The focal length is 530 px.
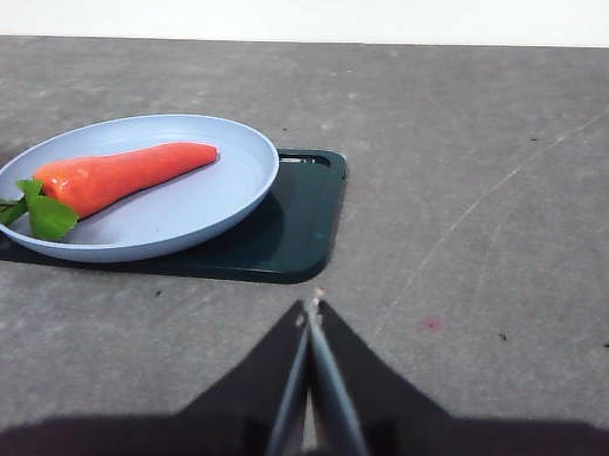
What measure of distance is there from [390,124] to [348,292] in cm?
24.6

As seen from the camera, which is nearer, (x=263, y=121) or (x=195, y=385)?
(x=195, y=385)

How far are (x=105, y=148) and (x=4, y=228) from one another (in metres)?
0.135

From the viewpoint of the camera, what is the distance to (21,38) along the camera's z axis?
0.799m

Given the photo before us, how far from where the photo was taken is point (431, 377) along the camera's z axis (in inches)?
10.48

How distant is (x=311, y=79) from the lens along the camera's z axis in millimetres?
624

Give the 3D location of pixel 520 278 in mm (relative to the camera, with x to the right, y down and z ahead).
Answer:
(131, 30, 323)

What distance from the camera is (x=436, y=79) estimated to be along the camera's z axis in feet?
2.007

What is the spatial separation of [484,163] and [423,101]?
14.3 centimetres

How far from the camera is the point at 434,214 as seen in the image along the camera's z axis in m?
0.383

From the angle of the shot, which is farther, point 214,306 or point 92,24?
point 92,24

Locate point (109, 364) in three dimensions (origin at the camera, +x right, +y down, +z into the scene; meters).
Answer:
(-0.100, 0.070, 0.279)

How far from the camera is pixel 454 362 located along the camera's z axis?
0.273 m

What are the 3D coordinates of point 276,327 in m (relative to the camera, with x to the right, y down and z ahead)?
(-0.006, 0.021, 0.112)

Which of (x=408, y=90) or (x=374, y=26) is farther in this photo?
(x=374, y=26)

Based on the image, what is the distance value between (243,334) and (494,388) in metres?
0.131

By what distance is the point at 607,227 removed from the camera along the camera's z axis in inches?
14.29

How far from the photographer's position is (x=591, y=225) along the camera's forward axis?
0.365m

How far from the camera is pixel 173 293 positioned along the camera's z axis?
32.3cm

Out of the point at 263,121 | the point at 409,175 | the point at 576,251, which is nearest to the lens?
the point at 576,251

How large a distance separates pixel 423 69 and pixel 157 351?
492 millimetres

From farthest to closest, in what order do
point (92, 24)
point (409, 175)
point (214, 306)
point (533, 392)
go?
point (92, 24) → point (409, 175) → point (214, 306) → point (533, 392)

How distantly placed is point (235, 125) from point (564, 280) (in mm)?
272
